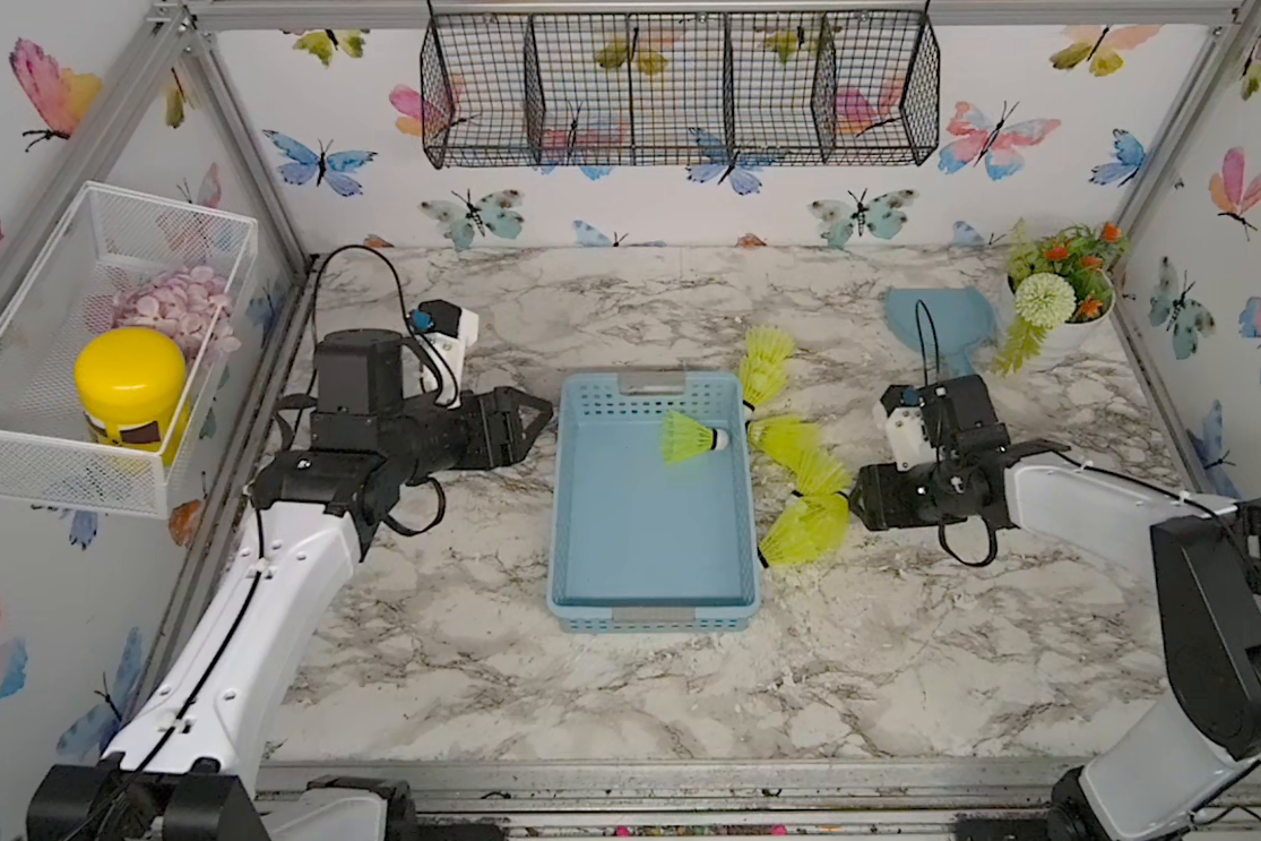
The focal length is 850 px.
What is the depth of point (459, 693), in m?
0.85
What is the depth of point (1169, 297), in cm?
113.9
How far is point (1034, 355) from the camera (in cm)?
100.4
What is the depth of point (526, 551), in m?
0.95
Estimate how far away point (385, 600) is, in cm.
91.7
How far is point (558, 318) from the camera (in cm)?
116.9
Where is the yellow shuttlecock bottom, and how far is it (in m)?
(682, 435), 0.997 m
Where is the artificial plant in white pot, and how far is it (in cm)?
(1062, 284), 98.8 cm
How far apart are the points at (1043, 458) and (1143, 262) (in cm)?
67.8
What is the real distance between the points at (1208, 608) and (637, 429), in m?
0.66
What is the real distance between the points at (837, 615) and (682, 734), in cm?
20.4
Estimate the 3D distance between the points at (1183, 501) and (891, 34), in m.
0.62
